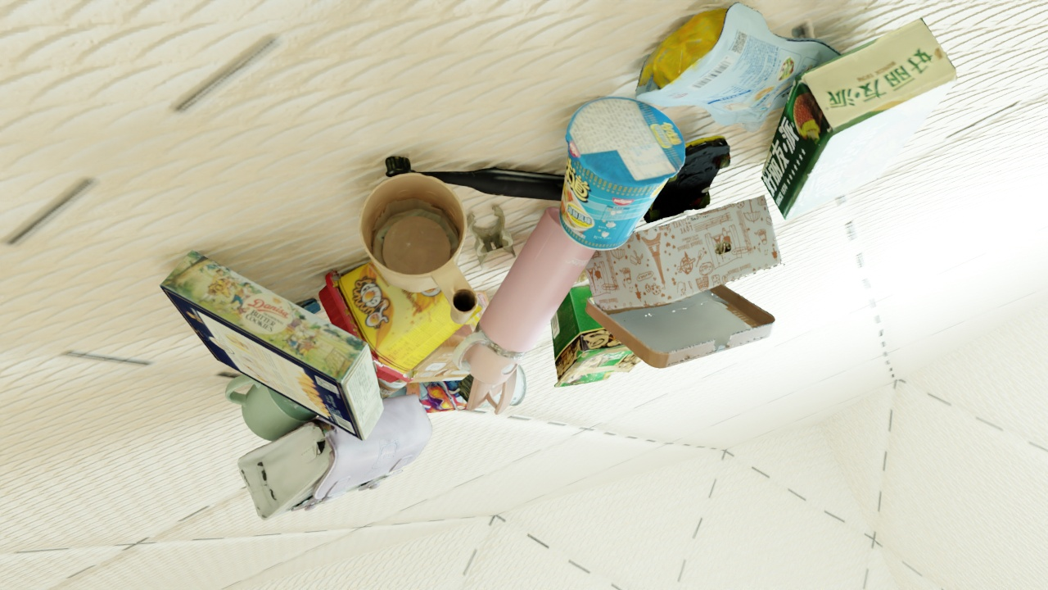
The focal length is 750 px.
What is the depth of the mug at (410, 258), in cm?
63.5
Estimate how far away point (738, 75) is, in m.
0.612
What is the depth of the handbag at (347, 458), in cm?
92.1
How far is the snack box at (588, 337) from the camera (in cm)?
100.5
